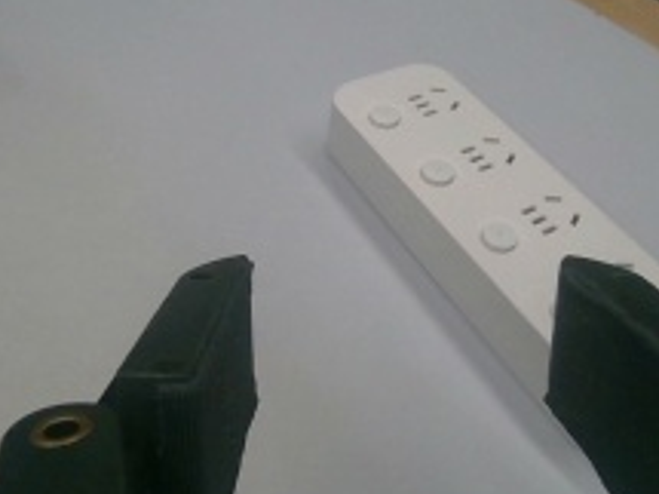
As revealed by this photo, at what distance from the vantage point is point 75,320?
260mm

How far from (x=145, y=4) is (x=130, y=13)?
0.014 meters

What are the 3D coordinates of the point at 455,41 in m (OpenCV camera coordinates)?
(0.078, -0.127, 0.415)

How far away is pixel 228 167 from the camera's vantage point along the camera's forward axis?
32.5cm

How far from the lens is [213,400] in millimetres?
73

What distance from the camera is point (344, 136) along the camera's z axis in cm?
31.3

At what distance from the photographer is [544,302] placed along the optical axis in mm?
245

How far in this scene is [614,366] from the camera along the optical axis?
0.082 metres

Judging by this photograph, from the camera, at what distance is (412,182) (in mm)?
282

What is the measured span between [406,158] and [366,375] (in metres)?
0.098

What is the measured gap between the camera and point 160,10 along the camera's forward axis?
0.411m

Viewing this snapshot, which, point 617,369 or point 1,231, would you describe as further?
point 1,231

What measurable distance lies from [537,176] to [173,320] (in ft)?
0.784

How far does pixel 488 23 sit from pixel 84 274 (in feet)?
0.987

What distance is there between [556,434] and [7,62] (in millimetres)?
333

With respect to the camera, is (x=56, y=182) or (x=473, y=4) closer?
(x=56, y=182)

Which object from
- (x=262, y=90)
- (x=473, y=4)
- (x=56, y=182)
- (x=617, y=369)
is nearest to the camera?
(x=617, y=369)

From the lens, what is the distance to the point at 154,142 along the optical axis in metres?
0.332

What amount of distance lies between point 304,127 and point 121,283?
13.1 centimetres

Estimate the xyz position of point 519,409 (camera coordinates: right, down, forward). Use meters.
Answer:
(0.072, 0.062, 0.251)

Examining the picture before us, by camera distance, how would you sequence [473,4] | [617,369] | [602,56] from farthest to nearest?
[473,4]
[602,56]
[617,369]

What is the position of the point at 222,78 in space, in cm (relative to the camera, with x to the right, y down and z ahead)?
(-5.9, -9.3, 37.2)
